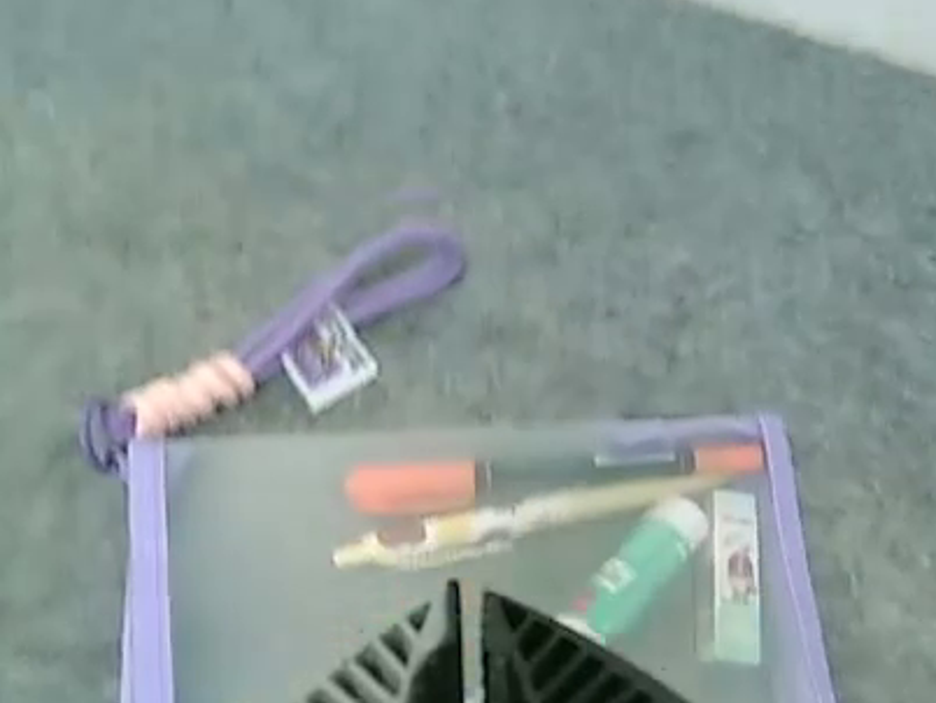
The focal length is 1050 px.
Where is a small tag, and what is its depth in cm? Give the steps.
Position in the image: (329, 364)
Opposite edges: (294, 382), (357, 338)
Size in pixels = √((357 − 294)² + (382 − 338)²) = 77 px
Actual size ≈ 2.8 cm
Distance from the camera = focal length × actual size / size in pixels = 1050 × 2.8 / 77 = 38.2 cm
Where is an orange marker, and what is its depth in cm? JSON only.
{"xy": [380, 487], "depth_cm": 34.6}
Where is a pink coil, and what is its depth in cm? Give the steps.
Position in the image: (215, 382)
Opposite edges: (136, 418), (248, 370)
Size in pixels = √((248 − 136)² + (418 − 370)²) = 122 px
Actual size ≈ 3.8 cm
Distance from the camera = focal length × actual size / size in pixels = 1050 × 3.8 / 122 = 32.7 cm
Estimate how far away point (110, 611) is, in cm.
30.5
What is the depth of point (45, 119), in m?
0.38
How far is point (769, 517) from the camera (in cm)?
38.0
